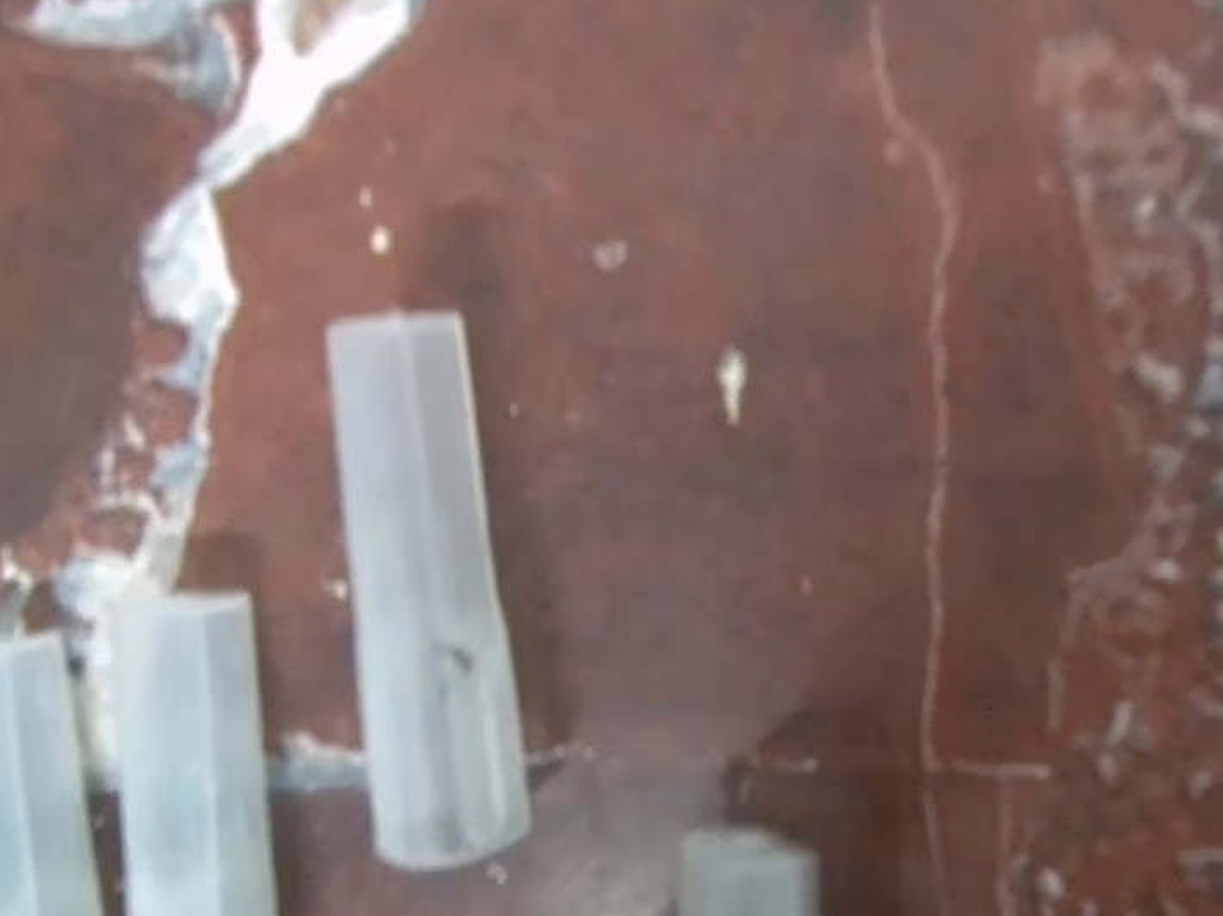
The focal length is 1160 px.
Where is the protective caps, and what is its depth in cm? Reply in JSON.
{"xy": [193, 841], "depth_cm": 10.2}
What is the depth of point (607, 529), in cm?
9.6
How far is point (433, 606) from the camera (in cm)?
9.0
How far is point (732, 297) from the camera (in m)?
0.090
